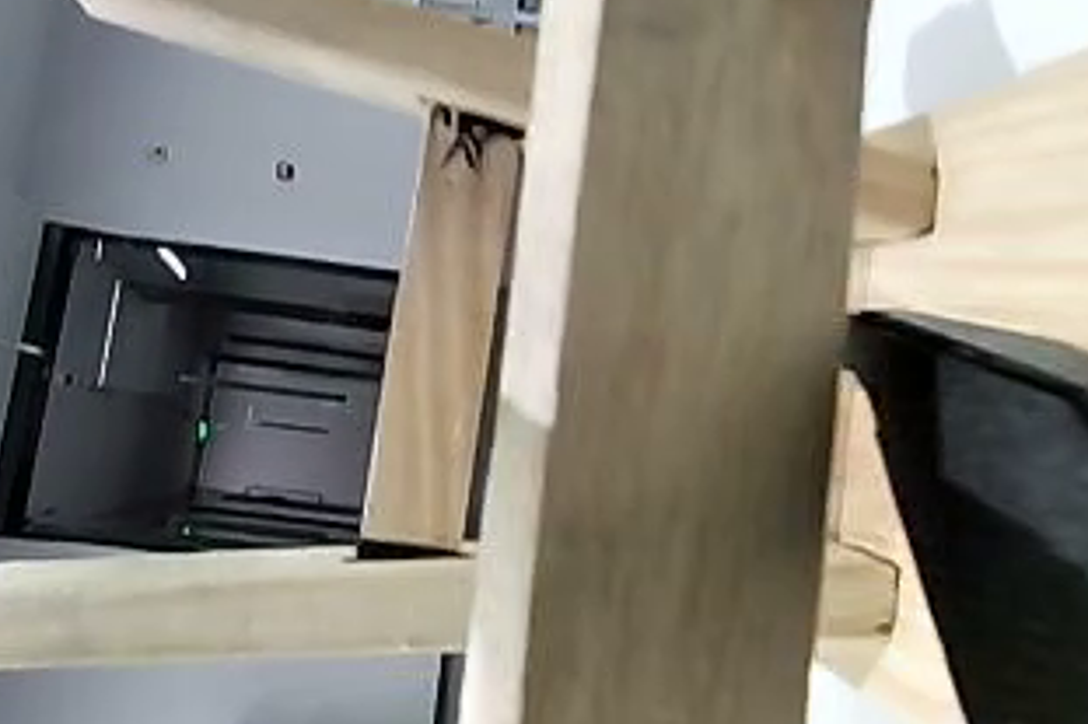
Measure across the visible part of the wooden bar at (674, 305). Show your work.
Real span: about 2.6 cm
Edges: (514, 290), (841, 322)
Span in the image = sqrt((841 - 514)^2 + (322 - 290)^2) = 329 px
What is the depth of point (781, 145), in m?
0.083
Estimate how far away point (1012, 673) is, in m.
0.069
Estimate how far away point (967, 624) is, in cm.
7.4
